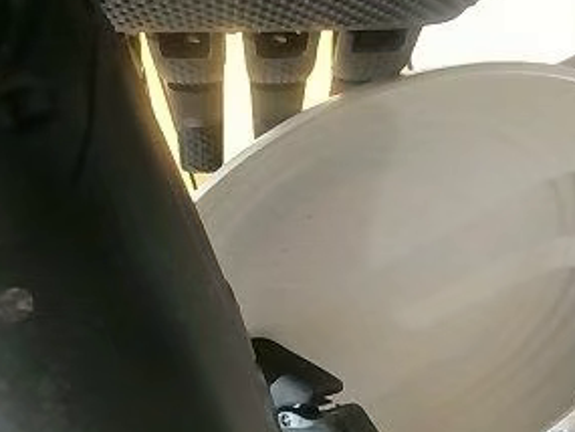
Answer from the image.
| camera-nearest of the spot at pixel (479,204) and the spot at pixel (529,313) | the spot at pixel (479,204) |
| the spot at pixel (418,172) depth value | 0.179 m |
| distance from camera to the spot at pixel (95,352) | 0.061 m |
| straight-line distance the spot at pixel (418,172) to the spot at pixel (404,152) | 0.014 m |
